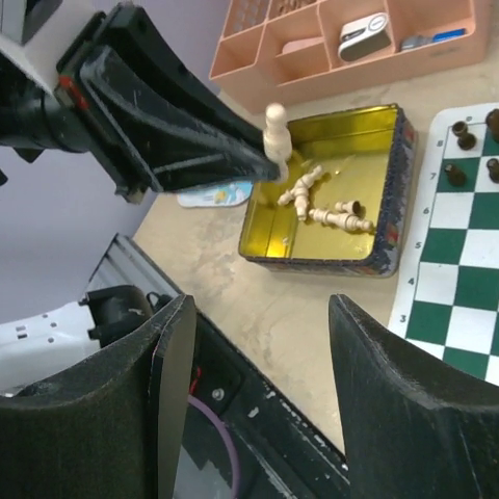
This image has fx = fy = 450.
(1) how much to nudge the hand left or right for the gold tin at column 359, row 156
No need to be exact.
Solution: 11 centimetres right
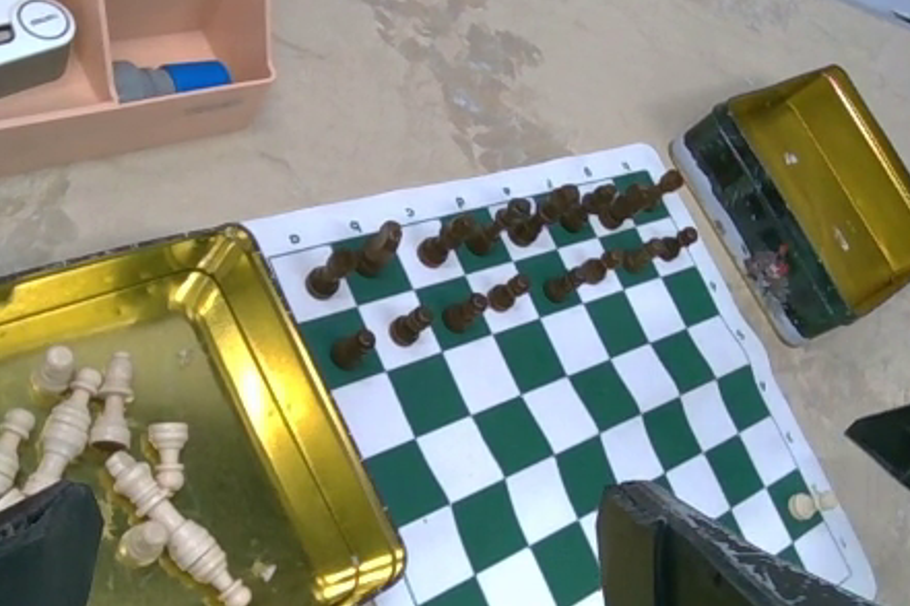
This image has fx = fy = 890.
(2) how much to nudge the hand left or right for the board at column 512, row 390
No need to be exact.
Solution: 7 centimetres right
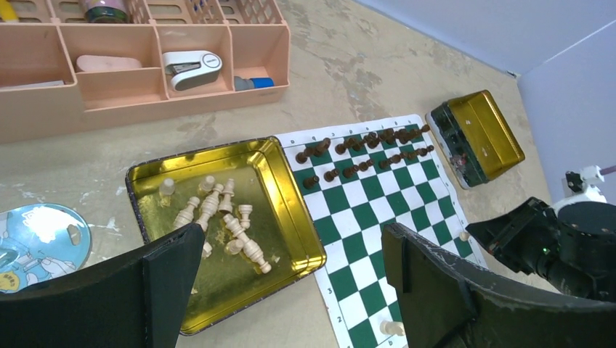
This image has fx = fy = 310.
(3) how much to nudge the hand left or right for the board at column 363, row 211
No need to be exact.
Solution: 8 centimetres right
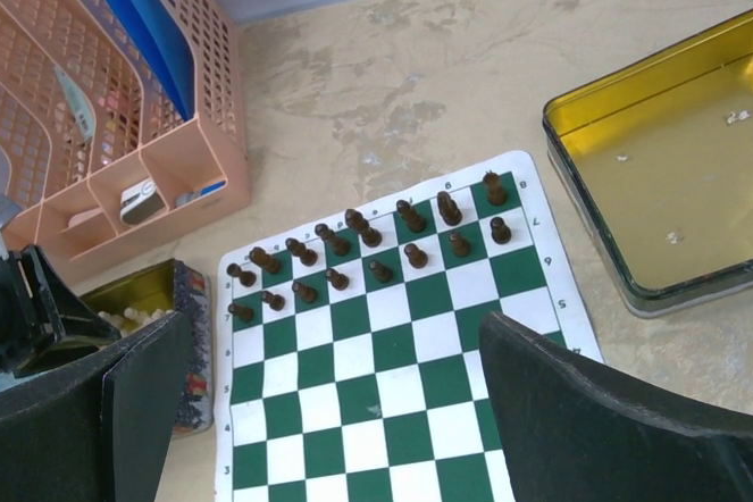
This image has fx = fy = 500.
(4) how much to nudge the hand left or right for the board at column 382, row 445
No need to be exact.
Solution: 4 centimetres right
